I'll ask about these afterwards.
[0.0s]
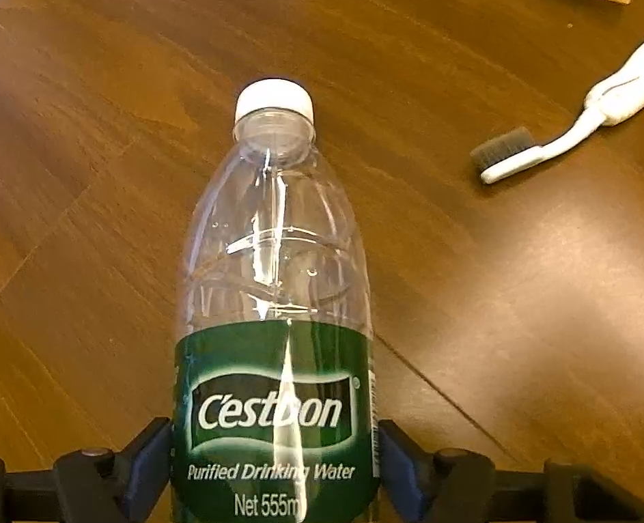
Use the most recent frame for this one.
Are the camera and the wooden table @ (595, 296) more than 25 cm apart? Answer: no
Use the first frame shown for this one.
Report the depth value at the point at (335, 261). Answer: The camera sees the point at (335, 261) at a depth of 13.8 cm.
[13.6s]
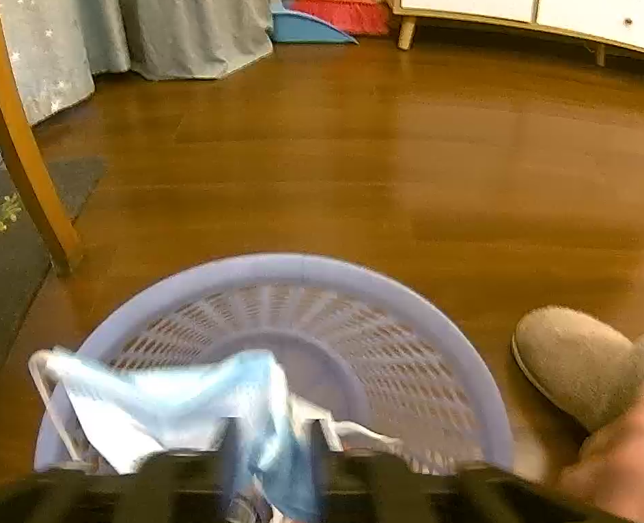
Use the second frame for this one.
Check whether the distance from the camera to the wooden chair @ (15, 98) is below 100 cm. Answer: yes
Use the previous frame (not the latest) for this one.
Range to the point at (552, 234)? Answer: The range from the camera to the point at (552, 234) is 19.9 cm.
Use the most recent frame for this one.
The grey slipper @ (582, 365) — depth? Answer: The distance from the camera to the grey slipper @ (582, 365) is 43.9 cm.
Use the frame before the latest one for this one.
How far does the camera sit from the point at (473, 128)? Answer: The point at (473, 128) has a depth from the camera of 22.0 cm.
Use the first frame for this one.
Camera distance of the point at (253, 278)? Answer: The z-distance from the camera to the point at (253, 278) is 13.1 cm.
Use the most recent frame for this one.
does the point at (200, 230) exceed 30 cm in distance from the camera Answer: yes
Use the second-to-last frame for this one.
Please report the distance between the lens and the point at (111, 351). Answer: The scene depth at the point at (111, 351) is 20.6 cm.
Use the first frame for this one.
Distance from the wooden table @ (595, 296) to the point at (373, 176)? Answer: Straight-line distance, the point at (373, 176) to the wooden table @ (595, 296): 10.7 cm.
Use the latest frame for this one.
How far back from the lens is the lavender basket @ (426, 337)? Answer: The distance from the camera to the lavender basket @ (426, 337) comes out to 22.1 cm.
